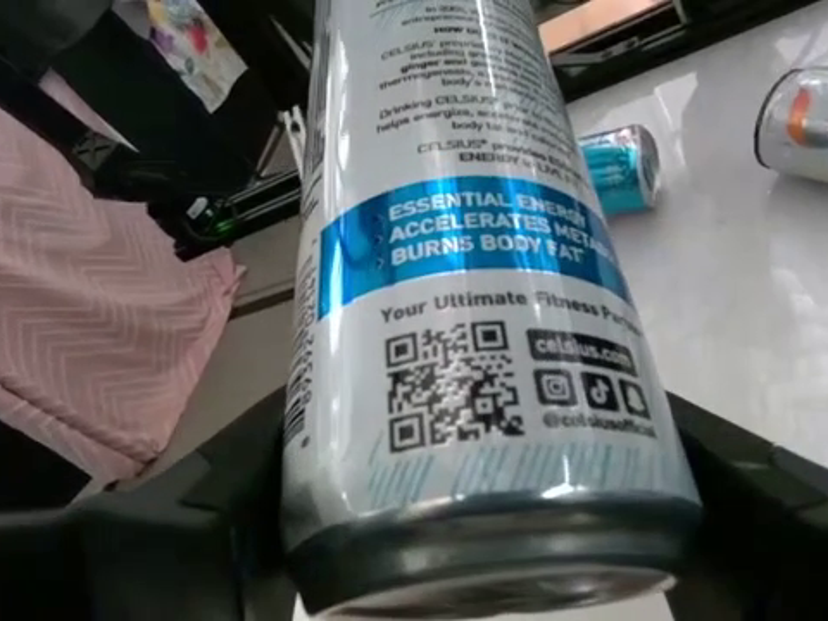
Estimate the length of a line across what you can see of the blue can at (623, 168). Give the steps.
Actual size ~ 5.2 cm
Opposite edges: (614, 129), (634, 211)
Size in the image = sqrt((634 - 614)**2 + (211 - 129)**2) = 84 px
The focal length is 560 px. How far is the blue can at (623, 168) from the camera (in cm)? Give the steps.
Depth = focal length * actual size / size in the image = 560 * 5.2 / 84 = 34.7 cm
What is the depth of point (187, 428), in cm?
201.3
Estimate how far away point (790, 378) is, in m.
0.255
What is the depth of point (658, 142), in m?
0.406
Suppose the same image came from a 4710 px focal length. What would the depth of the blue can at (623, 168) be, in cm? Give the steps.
Depth = focal length * actual size / size in the image = 4710 * 5.2 / 84 = 291.6 cm
